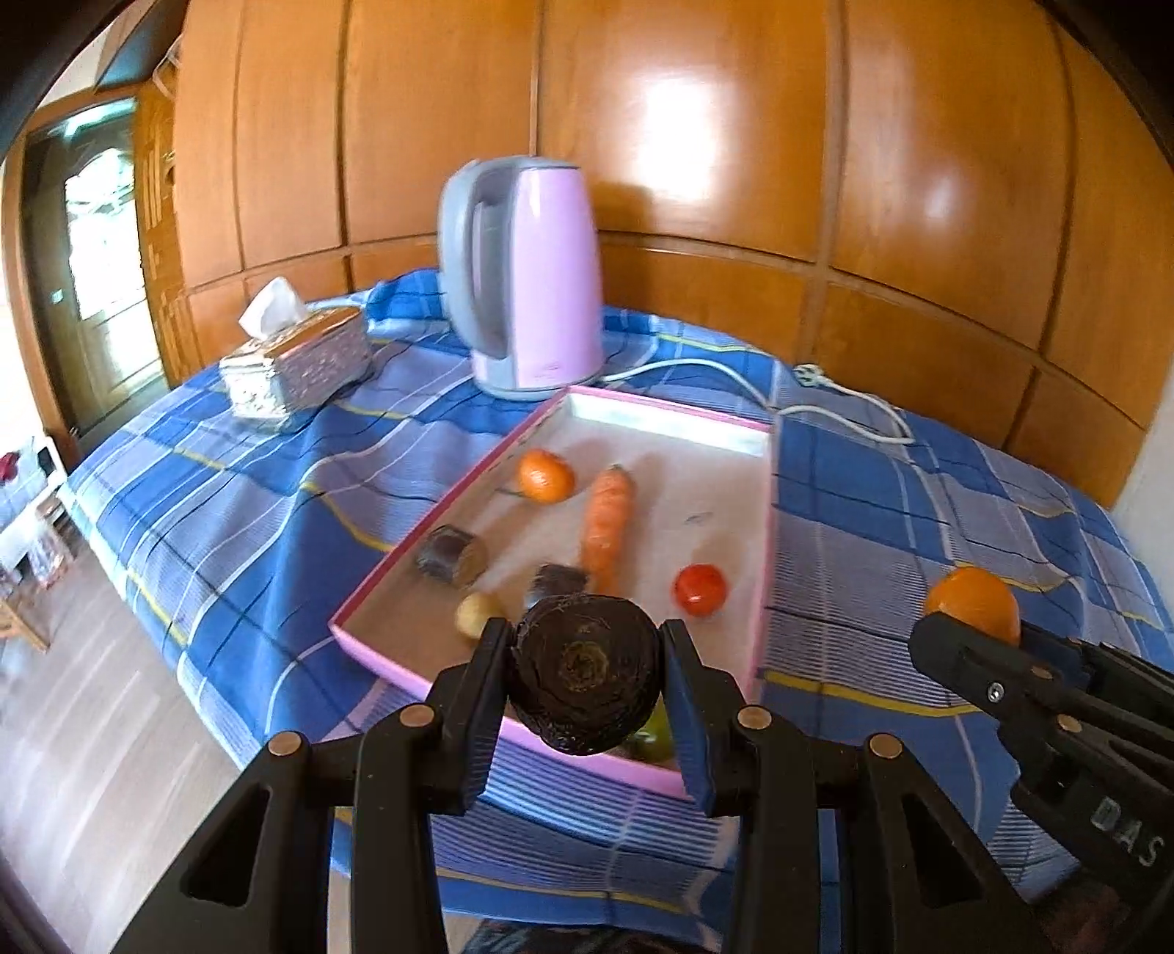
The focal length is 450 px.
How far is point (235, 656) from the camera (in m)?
0.198
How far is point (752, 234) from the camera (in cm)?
45.7
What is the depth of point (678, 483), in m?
0.328
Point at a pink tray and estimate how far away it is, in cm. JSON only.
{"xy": [767, 514], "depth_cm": 26.1}
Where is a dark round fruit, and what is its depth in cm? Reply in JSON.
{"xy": [585, 676], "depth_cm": 10.1}
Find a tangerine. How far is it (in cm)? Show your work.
Location: (545, 475)
Edge pixels: (517, 467), (575, 490)
Size in the image = √((575 - 517)² + (490 - 467)²) = 62 px
True size ≈ 4.1 cm
Distance = focal length · true size / size in the image = 450 · 4.1 / 62 = 29.8 cm
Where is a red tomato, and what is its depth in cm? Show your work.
Location: (699, 588)
Edge pixels: (688, 566), (712, 614)
Size in the image = √((712 - 688)² + (614 - 566)²) = 54 px
True size ≈ 2.8 cm
Distance = focal length · true size / size in the image = 450 · 2.8 / 54 = 23.3 cm
